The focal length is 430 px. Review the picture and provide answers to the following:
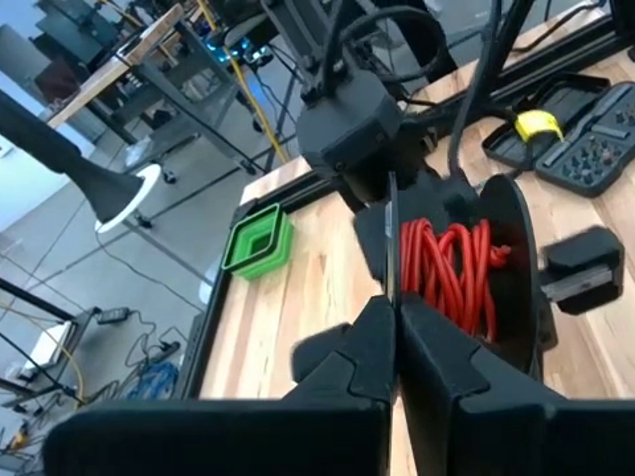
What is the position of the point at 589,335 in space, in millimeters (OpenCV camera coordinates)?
(248, 89, 367)

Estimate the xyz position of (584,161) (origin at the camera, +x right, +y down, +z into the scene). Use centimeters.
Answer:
(30.6, -8.8, 46.5)

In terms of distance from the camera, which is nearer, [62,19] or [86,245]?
[62,19]

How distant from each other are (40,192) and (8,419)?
3.388 meters

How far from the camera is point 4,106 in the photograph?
1.765m

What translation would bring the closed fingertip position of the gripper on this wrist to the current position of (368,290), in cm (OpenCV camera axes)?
(5.0, 5.1, 47.5)

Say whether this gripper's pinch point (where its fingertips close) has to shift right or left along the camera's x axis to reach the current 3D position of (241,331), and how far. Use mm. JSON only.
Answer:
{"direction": "left", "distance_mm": 142}

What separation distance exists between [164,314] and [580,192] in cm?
264.6

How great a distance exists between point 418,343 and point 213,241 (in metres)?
3.000

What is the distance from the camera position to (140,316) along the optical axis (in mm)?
2911

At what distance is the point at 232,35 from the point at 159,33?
232.9 centimetres

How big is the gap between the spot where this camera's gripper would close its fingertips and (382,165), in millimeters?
156

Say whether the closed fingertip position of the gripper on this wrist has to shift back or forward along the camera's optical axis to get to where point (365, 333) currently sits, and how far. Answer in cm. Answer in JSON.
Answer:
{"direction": "back", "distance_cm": 2.8}

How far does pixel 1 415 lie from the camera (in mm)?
2952

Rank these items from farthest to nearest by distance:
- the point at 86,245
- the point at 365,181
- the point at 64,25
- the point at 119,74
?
the point at 86,245 > the point at 64,25 > the point at 119,74 > the point at 365,181

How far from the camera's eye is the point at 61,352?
2.900 metres

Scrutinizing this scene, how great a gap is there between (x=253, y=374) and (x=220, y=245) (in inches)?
92.22

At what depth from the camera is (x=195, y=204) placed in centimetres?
362.0

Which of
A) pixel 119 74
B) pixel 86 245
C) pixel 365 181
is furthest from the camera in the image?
pixel 86 245

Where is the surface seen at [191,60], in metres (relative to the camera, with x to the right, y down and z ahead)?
(-0.979, -1.392, 3.454)

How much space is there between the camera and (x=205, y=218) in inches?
130.51

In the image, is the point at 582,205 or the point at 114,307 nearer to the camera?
the point at 582,205

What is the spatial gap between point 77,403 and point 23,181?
3.761 m

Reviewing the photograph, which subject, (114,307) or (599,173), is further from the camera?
(114,307)

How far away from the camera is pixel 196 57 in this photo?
346.5 centimetres

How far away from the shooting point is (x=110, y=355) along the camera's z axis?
110.94 inches

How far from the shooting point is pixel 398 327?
0.088 metres
